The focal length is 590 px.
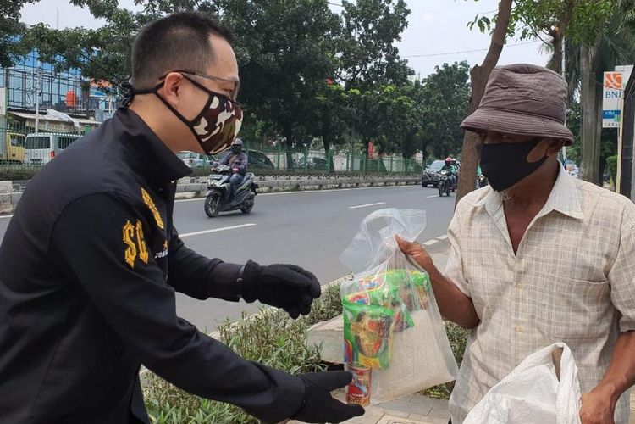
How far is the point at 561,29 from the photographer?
21.1 ft

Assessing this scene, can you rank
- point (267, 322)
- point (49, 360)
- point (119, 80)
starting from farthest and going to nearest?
point (119, 80)
point (267, 322)
point (49, 360)

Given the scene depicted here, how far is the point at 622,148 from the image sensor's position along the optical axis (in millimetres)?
8125

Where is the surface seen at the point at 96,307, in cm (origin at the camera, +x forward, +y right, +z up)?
(121, -45, -19)

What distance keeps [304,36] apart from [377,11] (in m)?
9.94

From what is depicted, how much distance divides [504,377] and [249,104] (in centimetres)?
2203

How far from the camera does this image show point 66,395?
1.25m

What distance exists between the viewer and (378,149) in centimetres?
3756

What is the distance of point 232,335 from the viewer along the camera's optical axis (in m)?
3.72

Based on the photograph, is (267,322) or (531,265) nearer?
(531,265)

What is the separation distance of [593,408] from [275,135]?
2937cm

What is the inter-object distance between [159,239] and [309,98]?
23.0 metres

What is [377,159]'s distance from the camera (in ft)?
106

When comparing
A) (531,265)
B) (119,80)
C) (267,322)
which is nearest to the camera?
(531,265)

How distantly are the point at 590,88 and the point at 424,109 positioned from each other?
58.2 feet

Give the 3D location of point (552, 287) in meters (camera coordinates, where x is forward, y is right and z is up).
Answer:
(1.61, 0.64, -0.21)

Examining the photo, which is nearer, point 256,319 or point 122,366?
point 122,366

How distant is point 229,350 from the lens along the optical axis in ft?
4.32

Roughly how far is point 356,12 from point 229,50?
30.7 metres

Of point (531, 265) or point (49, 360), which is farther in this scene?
point (531, 265)

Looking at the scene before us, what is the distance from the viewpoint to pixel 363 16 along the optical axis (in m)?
30.8

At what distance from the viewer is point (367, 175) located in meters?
30.1

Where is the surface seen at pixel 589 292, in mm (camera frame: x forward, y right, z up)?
(1581, 727, -214)
